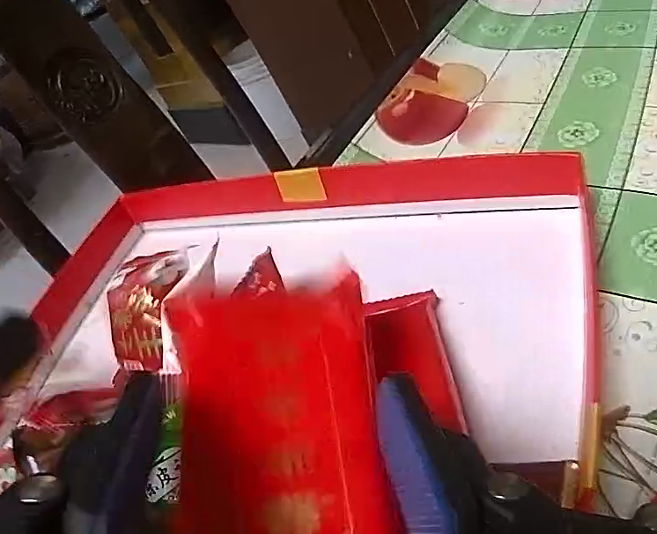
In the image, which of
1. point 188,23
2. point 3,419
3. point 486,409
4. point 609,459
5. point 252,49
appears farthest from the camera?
point 252,49

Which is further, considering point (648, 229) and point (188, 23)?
point (188, 23)

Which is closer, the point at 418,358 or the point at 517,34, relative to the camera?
the point at 418,358

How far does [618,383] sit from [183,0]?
199.6 cm

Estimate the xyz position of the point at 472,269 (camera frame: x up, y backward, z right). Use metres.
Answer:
(-0.001, -0.215, 0.059)

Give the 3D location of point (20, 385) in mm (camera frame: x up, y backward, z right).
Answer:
(-64, -245, -158)

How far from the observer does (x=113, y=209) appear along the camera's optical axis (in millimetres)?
309

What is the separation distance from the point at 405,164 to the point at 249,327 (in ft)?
0.468

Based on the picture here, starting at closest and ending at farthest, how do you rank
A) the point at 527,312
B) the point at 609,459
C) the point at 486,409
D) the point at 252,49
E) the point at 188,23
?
the point at 609,459, the point at 486,409, the point at 527,312, the point at 188,23, the point at 252,49

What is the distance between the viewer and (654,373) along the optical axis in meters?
0.158

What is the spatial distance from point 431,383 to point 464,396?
1.8 centimetres

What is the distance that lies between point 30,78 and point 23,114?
383.2cm

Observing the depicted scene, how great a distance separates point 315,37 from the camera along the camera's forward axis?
59.21 inches

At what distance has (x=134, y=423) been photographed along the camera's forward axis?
3.73 inches

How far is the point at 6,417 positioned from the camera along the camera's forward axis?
234 mm

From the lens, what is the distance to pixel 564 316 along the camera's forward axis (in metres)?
0.182

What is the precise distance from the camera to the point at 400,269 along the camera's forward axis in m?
0.230

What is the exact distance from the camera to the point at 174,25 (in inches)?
26.83

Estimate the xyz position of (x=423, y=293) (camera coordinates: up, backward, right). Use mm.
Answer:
(-11, -210, 37)

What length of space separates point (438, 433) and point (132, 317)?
15.9 cm

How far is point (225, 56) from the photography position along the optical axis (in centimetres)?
196.1

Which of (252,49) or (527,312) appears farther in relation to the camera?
(252,49)

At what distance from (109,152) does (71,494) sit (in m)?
0.610
